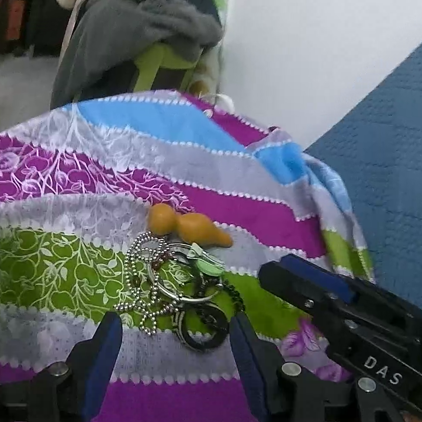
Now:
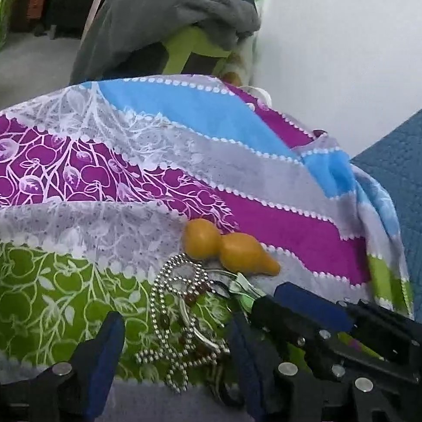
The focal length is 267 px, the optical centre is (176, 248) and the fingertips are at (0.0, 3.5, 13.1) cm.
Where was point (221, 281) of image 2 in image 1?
[182, 252]
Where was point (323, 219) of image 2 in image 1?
[276, 202]
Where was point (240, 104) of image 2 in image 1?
[197, 112]
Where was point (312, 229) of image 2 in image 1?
[265, 210]
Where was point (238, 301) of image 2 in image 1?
[195, 266]
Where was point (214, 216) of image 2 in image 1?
[173, 202]
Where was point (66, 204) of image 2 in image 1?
[58, 196]
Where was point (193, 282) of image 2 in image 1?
[157, 251]
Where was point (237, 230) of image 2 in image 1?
[192, 212]
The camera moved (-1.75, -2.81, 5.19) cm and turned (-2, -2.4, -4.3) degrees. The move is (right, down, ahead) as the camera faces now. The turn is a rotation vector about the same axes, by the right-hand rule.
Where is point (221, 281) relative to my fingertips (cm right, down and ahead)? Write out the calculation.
In image 1: (182, 252)
Lens distortion: small
Without the rotation = (182, 252) rotated by (2, 2.4, 4.3) degrees = (193, 244)
Disparity in y = 244 − 281 = -37 px
Pixels from centre = 244 − 248 = -4 px
Depth = (focal length × move down − pixels from centre × move ahead) ÷ disparity = (267 × (-2.81) − (-4) × 5.19) ÷ (-37) = (-750.27 − (-20.76)) ÷ (-37) = -729.51 ÷ (-37) = 19.7 cm
Right of the camera = (x − centre x) × depth ÷ focal length = (221 − 176) × 19.7 ÷ 267 = 3.3 cm
Down from the camera = (y − centre y) × depth ÷ focal length = (281 − 248) × 19.7 ÷ 267 = 2.4 cm
Offset = (right, down, depth) − fingertips = (3.3, 2.4, 19.7) − (0.0, 3.5, 13.1) = (3.3, -1.1, 6.6) cm
Would closing now pinch that exact spot? no
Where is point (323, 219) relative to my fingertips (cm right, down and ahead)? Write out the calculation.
In image 1: (276, 202)
Lens distortion: too large to triangulate
Depth by eye ≈ 26.6 cm
Right of the camera ≈ 16.5 cm
Down from the camera ≈ -3.2 cm
Offset = (right, down, depth) − fingertips = (16.5, -3.2, 26.6) − (0.0, 3.5, 13.1) = (16.5, -6.7, 13.5) cm
Would closing now pinch that exact spot? no
